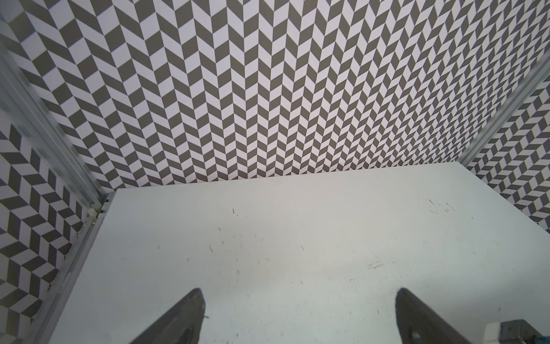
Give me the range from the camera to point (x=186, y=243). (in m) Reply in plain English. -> Relative to the camera, point (x=186, y=243) sits at a depth of 0.375 m.
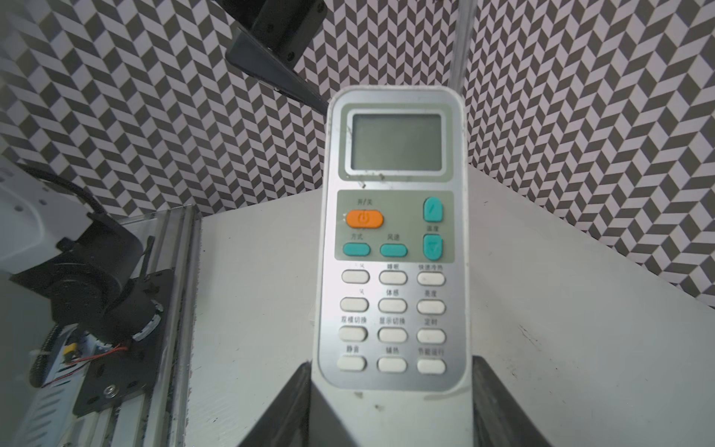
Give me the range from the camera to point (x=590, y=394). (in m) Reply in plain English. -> Relative to the camera, point (x=590, y=394) sits at a depth of 0.287 m.
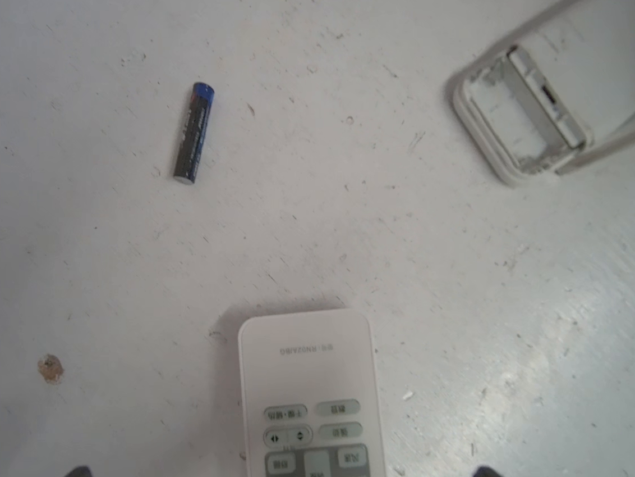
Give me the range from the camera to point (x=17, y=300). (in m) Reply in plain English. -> Relative to the camera, point (x=17, y=300) sits at a depth of 0.160 m.
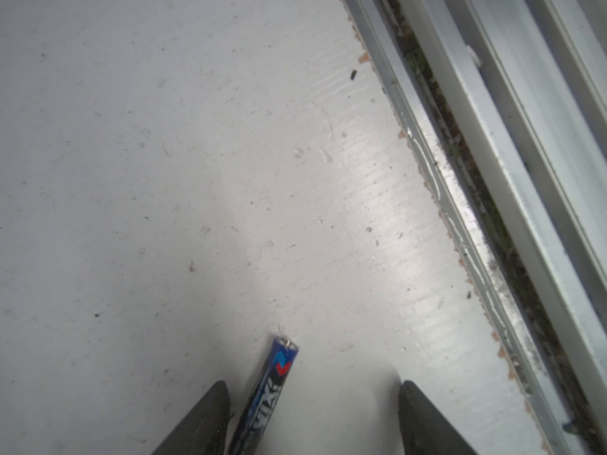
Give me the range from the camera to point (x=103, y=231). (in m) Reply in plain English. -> Relative to the camera, point (x=103, y=231) sits at a depth of 0.106 m.
